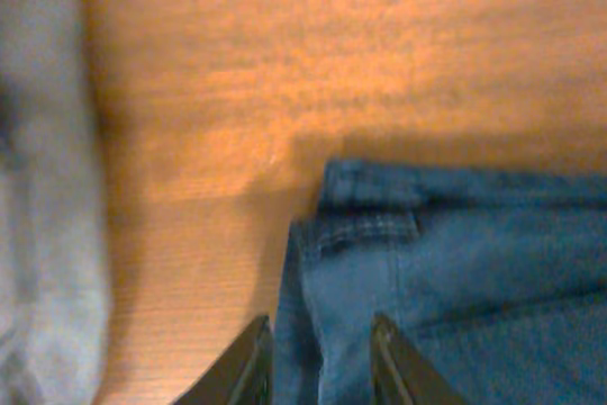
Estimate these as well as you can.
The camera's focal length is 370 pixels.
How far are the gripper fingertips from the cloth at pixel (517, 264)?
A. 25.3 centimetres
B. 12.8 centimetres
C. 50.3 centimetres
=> B
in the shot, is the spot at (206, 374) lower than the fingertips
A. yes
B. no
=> A
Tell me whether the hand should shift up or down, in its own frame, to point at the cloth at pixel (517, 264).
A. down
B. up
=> A
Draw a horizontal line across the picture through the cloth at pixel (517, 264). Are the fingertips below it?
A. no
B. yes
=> B
